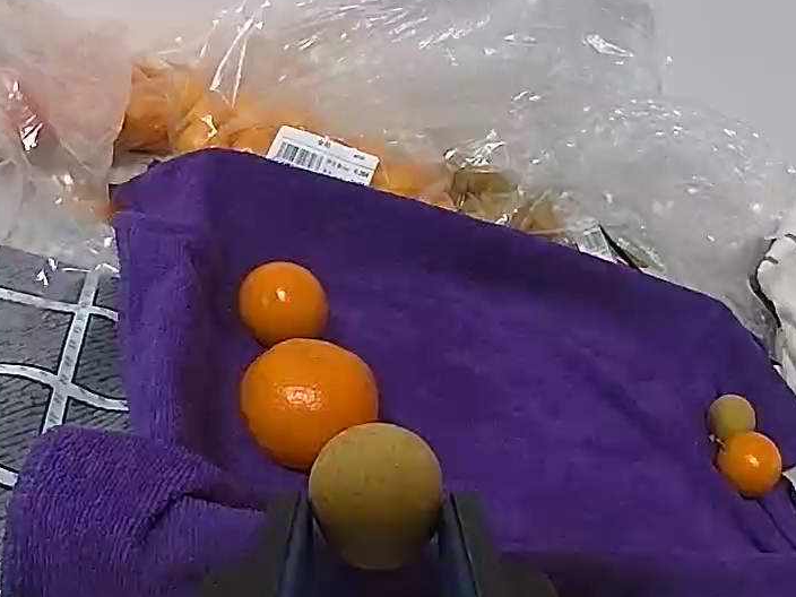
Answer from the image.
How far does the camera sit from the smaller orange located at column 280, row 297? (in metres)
It's roughly 0.25 m from the lens.
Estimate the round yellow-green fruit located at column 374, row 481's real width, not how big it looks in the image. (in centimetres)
That'd be about 2 cm.
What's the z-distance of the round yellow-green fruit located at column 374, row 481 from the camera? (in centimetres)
It's 11 cm away.
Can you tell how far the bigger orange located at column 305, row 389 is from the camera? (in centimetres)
The bigger orange located at column 305, row 389 sits about 20 cm away.
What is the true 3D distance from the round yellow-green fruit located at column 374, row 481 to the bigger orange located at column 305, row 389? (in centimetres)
Looks like 9 cm.
